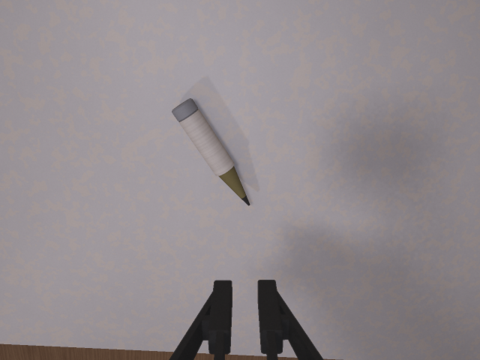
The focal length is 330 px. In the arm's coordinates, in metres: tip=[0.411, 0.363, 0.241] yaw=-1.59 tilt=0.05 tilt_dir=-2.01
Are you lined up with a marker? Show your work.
Marker: at (208, 145)
Spot straight below the gripper: (234, 163)
Gap right in the image ≈ -0.017 m
Gap up in the image ≈ 0.020 m
Image right, in the arm's axes = (cos(yaw), sin(yaw)) = (cos(-1.59), sin(-1.59)) = (-0.019, -1.000)
Image up, in the arm's axes = (-sin(yaw), cos(yaw)) = (1.000, -0.019)
Move = gap right * image right + gap up * image up = -0.017 * (-0.019, -1.000) + 0.020 * (1.000, -0.019) = (0.020, 0.017) m
Goal = tip + move = (0.411, 0.363) + (0.020, 0.017) = (0.431, 0.380) m
Length of the move = sqrt(0.020^2 + 0.017^2) = 0.026 m
Lined up (within 0.02 m)? 0.026 >= 0.02, so no
